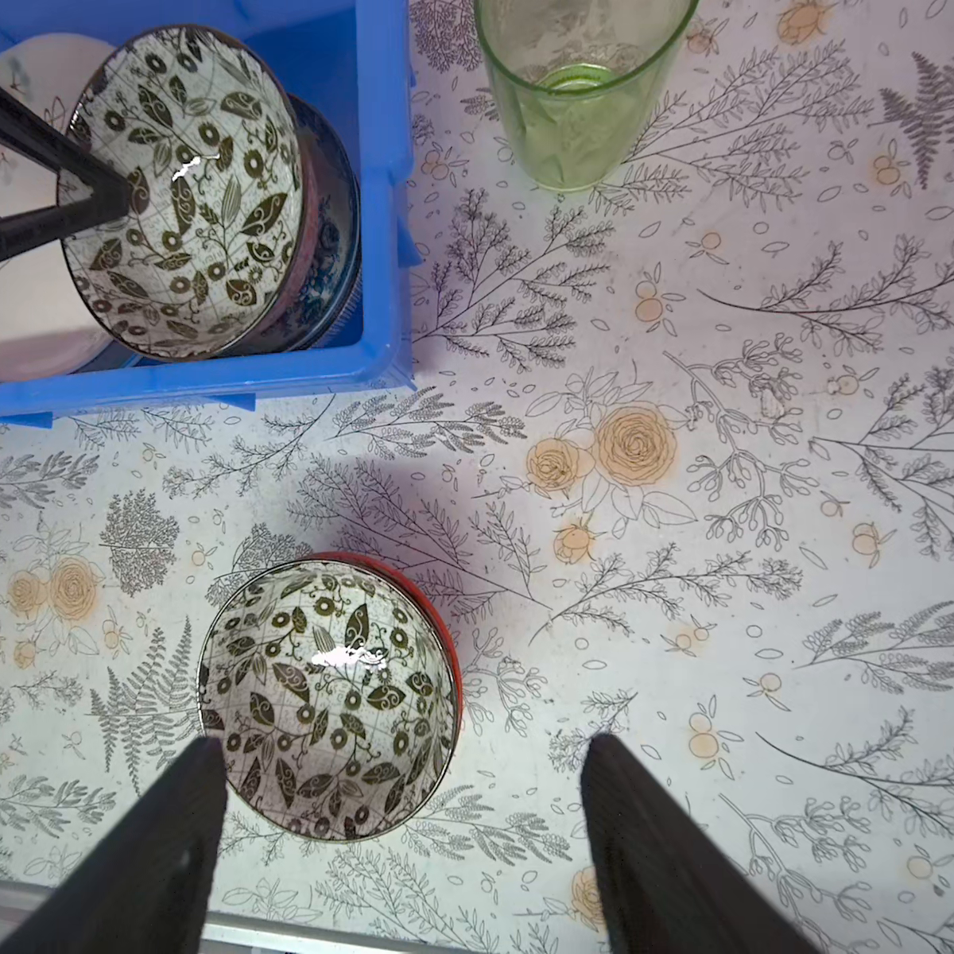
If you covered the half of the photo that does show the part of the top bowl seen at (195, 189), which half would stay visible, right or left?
right

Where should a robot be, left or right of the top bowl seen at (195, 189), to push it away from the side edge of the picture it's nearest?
left

